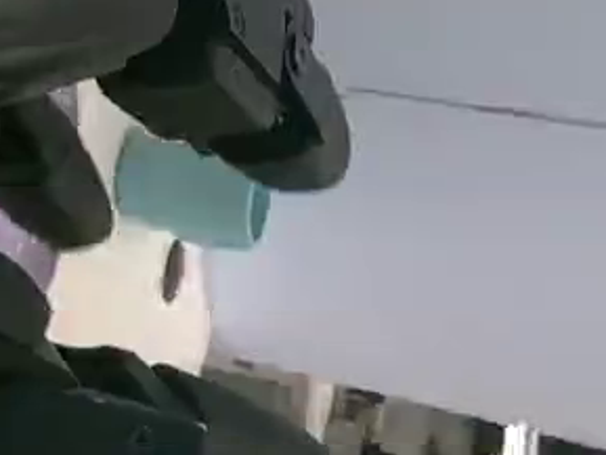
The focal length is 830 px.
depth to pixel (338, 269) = 0.708 metres
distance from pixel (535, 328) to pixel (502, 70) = 0.235 metres
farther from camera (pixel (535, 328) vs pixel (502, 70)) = pixel (535, 328)
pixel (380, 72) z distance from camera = 0.562 metres
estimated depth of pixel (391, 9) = 0.526 metres
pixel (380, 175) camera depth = 0.622 metres
